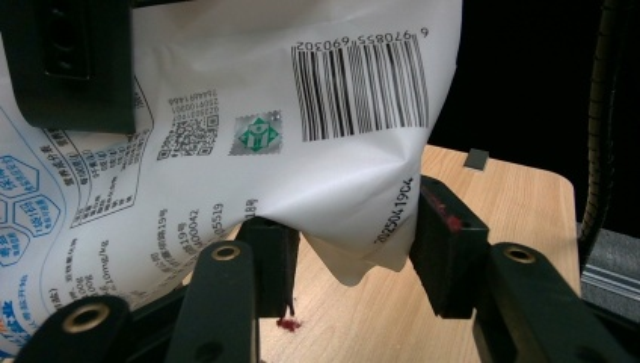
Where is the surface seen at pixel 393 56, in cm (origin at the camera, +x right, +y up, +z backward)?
(1.6, 2.7, -7.0)

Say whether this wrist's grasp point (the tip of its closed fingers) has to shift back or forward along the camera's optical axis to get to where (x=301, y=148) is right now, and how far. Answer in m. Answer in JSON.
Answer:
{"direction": "back", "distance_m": 0.038}

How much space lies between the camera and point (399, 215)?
0.079 m

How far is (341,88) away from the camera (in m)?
0.072

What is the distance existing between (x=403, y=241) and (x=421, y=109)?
35 mm

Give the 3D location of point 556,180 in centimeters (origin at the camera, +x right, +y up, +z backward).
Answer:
(24.5, 0.1, -33.7)

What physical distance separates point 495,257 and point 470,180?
29.8 centimetres

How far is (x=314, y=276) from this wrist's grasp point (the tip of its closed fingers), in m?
0.142

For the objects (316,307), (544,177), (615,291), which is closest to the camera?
(316,307)

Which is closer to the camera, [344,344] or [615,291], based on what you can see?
[344,344]

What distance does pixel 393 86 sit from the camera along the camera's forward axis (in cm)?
7.1

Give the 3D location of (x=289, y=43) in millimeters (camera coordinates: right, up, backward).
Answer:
(-7, 30, -72)

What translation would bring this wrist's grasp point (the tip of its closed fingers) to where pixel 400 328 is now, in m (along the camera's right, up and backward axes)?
(0.041, -0.084, -0.090)

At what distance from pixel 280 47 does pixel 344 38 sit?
14mm

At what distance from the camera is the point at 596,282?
92.3cm

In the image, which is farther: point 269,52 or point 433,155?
point 433,155

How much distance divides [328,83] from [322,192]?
0.94 inches

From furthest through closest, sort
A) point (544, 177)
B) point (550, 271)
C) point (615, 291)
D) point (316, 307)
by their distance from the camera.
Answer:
point (615, 291) → point (544, 177) → point (316, 307) → point (550, 271)

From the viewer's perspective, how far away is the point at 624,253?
3.309 ft

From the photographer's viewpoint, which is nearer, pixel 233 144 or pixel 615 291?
pixel 233 144

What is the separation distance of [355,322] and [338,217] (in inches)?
6.24

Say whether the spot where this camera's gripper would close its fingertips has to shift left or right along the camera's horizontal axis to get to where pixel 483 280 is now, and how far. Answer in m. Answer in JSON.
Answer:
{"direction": "right", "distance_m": 0.026}

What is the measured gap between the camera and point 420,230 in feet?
0.279

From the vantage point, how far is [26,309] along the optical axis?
78mm

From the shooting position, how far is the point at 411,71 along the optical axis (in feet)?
0.232

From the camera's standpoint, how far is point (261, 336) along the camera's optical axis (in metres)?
0.202

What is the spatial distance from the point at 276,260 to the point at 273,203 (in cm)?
1.3
